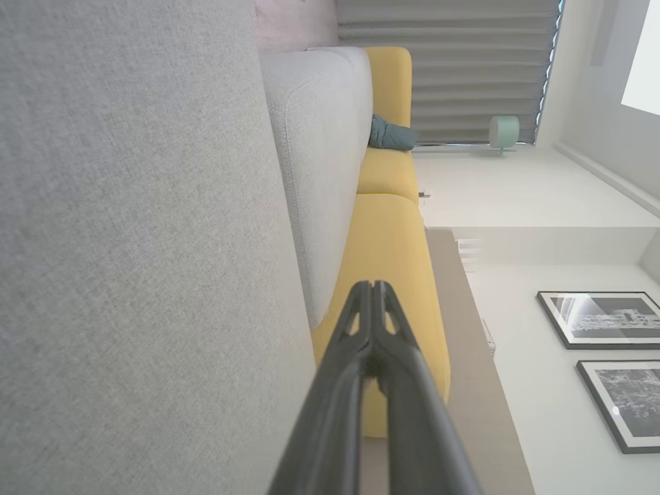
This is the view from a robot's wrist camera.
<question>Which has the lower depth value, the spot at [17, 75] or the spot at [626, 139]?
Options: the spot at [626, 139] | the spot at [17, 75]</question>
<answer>the spot at [17, 75]</answer>
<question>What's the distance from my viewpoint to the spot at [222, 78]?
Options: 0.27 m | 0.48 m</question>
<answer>0.27 m</answer>
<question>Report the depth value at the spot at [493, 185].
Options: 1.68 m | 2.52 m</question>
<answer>2.52 m</answer>
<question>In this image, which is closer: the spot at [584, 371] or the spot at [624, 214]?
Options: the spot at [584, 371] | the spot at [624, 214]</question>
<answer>the spot at [584, 371]</answer>
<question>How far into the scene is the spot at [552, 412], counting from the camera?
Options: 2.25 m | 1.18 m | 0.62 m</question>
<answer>1.18 m</answer>
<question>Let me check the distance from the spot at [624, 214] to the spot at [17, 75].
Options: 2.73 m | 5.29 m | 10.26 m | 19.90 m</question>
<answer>2.73 m</answer>
